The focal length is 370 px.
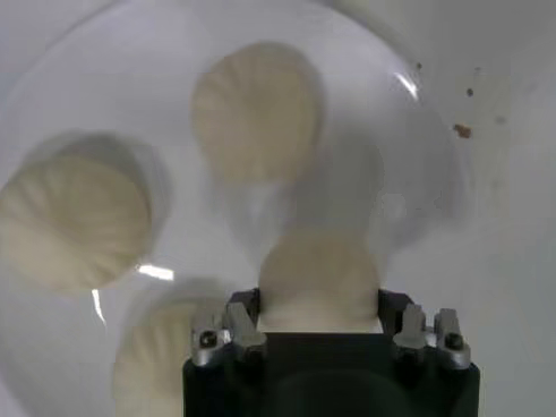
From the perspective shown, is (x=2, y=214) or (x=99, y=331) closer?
(x=2, y=214)

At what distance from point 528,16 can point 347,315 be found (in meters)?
0.285

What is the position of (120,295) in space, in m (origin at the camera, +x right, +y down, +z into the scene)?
(-0.112, 0.062, 0.271)

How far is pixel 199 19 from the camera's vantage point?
25.7cm

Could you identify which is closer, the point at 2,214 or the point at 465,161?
the point at 2,214

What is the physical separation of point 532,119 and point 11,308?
41.9 cm

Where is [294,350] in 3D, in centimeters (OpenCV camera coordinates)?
(0.7, 5.9, 15.3)

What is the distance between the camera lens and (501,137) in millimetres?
291

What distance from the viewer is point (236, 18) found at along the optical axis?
0.858 ft

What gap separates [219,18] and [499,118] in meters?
0.231

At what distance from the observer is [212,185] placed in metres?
0.273

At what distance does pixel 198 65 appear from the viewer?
262mm

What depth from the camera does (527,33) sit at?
290 mm

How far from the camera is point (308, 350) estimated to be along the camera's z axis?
15.3 centimetres

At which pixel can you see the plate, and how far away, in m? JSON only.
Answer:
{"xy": [70, 103], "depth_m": 0.251}

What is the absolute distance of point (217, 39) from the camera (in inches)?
10.25

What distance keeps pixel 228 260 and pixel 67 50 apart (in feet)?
0.602

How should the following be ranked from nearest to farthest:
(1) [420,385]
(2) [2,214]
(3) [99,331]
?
1. (1) [420,385]
2. (2) [2,214]
3. (3) [99,331]
